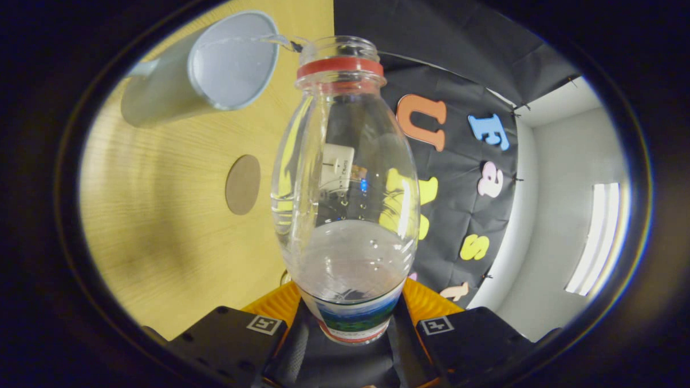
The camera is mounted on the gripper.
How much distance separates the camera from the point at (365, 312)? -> It's roughly 7.6 cm from the lens.
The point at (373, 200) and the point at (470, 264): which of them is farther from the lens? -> That would be the point at (470, 264).
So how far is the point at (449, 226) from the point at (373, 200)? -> About 106.4 cm apart.
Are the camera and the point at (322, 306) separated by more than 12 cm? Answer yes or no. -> no
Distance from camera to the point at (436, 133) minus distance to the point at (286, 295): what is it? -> My estimate is 77.9 cm.
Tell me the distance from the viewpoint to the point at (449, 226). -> It's 93.3 cm away.
